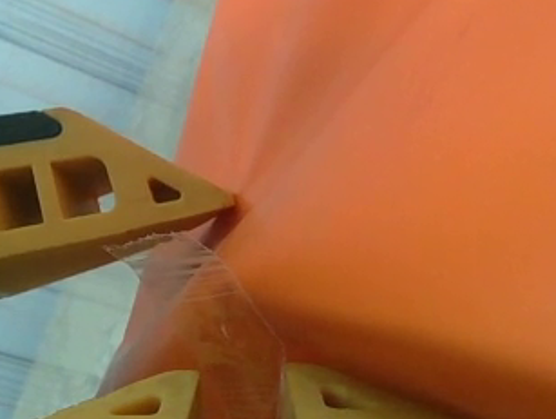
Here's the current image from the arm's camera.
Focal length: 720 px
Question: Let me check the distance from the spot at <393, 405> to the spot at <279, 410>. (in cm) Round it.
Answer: Approximately 3 centimetres.

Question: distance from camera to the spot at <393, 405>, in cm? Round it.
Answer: Roughly 8 centimetres.

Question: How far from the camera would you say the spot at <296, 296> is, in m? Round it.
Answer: Estimated at 0.10 metres.

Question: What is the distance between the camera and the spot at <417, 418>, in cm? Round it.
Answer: 8 centimetres, roughly.

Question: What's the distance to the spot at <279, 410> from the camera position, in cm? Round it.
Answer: 11 centimetres or so.

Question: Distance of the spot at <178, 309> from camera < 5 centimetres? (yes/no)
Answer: no

